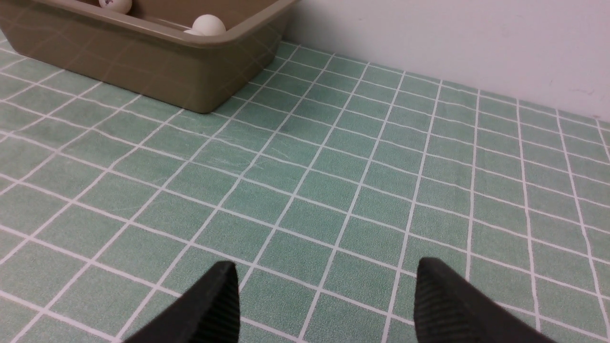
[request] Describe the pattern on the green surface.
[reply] grid of pale lines
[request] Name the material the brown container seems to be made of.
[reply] cardboard
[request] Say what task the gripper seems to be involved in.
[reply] possibly moving balls or the box
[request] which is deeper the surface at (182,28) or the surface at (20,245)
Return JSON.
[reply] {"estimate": "surface at (182,28)"}
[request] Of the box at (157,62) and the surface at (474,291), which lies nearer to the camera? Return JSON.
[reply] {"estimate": "surface at (474,291)"}
